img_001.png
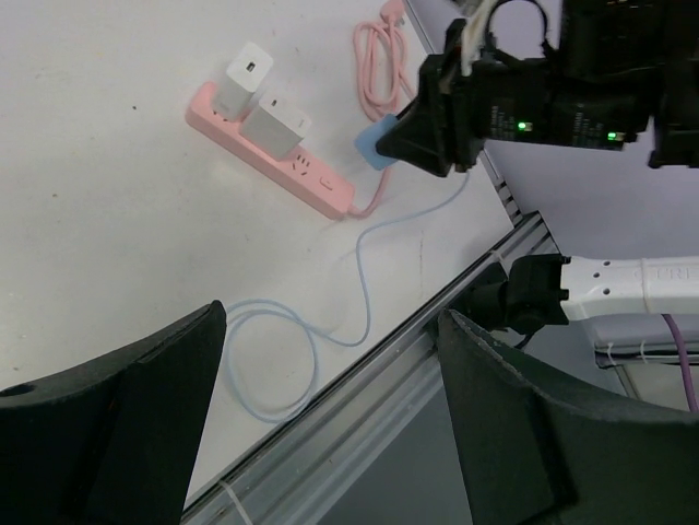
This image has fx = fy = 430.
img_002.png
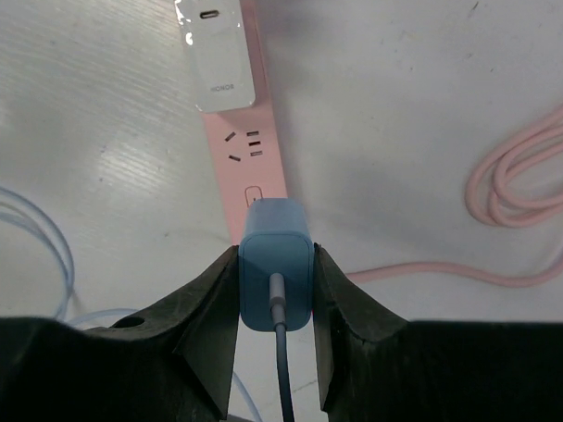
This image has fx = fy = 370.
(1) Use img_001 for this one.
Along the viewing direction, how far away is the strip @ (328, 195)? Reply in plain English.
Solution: The range from the camera to the strip @ (328, 195) is 49.3 cm.
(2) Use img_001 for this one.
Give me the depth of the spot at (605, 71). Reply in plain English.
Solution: In camera coordinates, the spot at (605, 71) has a depth of 25.5 cm.
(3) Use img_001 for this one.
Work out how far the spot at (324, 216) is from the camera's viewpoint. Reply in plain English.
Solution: The camera's distance to the spot at (324, 216) comes out to 51.7 cm.
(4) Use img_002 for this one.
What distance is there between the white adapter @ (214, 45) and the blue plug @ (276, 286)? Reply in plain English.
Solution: Going straight from the white adapter @ (214, 45) to the blue plug @ (276, 286) covers 11.9 cm.
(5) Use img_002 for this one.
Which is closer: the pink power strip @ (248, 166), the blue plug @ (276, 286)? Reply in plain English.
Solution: Comparing the pink power strip @ (248, 166) and the blue plug @ (276, 286), the smaller distance from the camera belongs to the blue plug.
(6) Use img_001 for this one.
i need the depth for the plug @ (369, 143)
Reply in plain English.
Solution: Seen from the camera, the plug @ (369, 143) lies at a depth of 41.3 cm.
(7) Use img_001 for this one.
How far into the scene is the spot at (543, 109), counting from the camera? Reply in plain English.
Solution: The estimated depth of the spot at (543, 109) from the camera is 29.2 cm.
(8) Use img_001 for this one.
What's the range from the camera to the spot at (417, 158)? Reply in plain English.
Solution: The spot at (417, 158) is at a depth of 38.6 cm.
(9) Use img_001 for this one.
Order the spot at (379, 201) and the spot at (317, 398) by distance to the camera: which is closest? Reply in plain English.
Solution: When the spot at (379, 201) and the spot at (317, 398) are compared by distance to the camera, the closer is the spot at (317, 398).
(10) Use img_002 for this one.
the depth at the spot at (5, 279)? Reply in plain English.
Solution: The picture puts the spot at (5, 279) at a depth of 27.7 cm.
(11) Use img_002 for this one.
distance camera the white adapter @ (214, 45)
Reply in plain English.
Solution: The distance between the lens and the white adapter @ (214, 45) is 16.5 cm.
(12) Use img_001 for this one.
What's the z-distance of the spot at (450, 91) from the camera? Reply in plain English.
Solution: Looking through the camera, the spot at (450, 91) is about 30.3 cm away.
